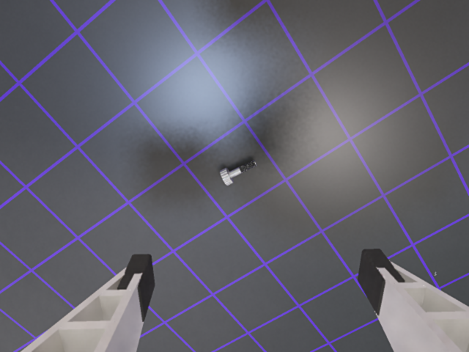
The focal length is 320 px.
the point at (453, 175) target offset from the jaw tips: 0.125m right / 0.004m up / 0.079m forward
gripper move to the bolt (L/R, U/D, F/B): 0.006m left / 0.009m up / 0.075m forward
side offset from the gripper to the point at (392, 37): 0.075m right
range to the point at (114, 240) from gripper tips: 0.124m
